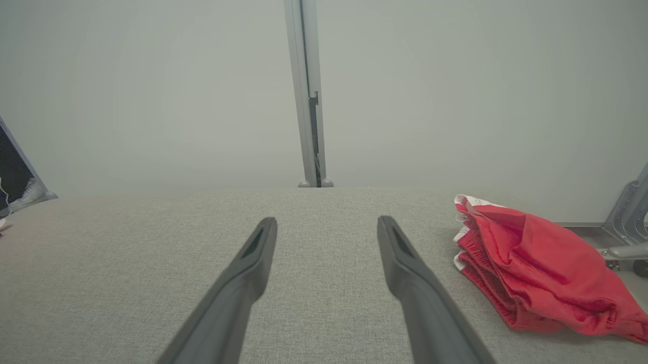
Q1. Which is the far one, pixel x=398, y=31 or pixel x=398, y=180? Answer in a sentence.
A1. From the camera's viewpoint, the farther of pixel x=398, y=31 and pixel x=398, y=180 is pixel x=398, y=180.

Q2. How far into the scene is pixel x=308, y=75, counting from the camera? (Unit: centimetres) Answer in a sentence.
A2. Measured from the camera, pixel x=308, y=75 is 65.7 centimeters away.

Q3. Find the depth of pixel x=153, y=221. (Unit: centimetres) Answer in a sentence.
A3. By my estimate, pixel x=153, y=221 is 40.3 centimeters from the camera.

